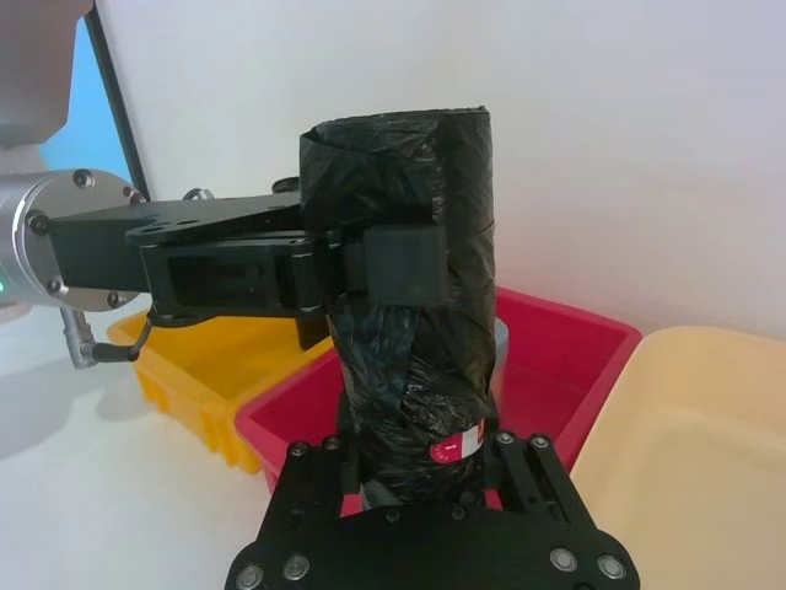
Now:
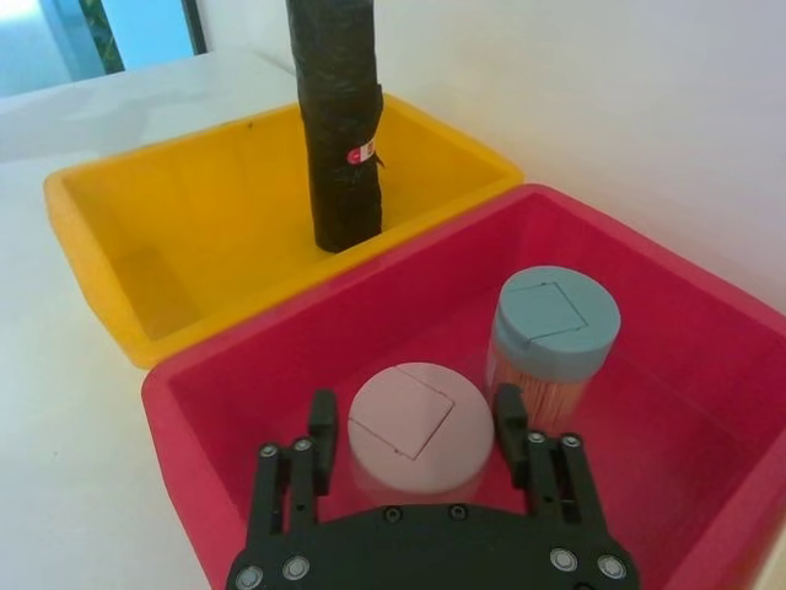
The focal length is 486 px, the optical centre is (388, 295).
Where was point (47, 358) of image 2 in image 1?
[127, 459]
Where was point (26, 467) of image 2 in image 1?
[138, 531]
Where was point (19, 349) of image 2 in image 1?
[100, 458]
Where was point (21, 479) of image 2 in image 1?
[137, 540]
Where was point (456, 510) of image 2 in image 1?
on the gripper
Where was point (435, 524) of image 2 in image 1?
on the gripper
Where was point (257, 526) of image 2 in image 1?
on the gripper
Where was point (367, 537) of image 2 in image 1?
on the gripper
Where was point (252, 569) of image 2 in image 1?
on the gripper
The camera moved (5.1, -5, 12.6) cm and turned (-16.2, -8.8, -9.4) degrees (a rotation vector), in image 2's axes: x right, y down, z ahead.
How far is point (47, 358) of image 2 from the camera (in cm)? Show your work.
Match in image 1: (127, 459)
Lens distortion: small
With the camera's turn undone = (127, 459) rotated by (16.2, 8.8, 9.4) degrees = (215, 277)
Shift in x = 215 - 47 = 168 px
Pixels from centre = 215 - 388 = -173 px
Depth = (focal length * move right - pixels from centre * move ahead) / shift = (486 * 5.1 - (-173) * 12.6) / 168 = (2478.6 - (-2179.8)) / 168 = 4658.4 / 168 = 27.7 cm
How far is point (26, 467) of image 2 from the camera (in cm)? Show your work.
Match in image 1: (138, 531)
Lens distortion: small
With the camera's turn undone = (138, 531) rotated by (16.2, 8.8, 9.4) degrees = (221, 338)
Shift in x = 221 - 26 = 195 px
Pixels from centre = 221 - 388 = -167 px
Depth = (focal length * move right - pixels from centre * move ahead) / shift = (486 * 5.1 - (-167) * 12.6) / 195 = (2478.6 - (-2104.2)) / 195 = 4582.8 / 195 = 23.5 cm
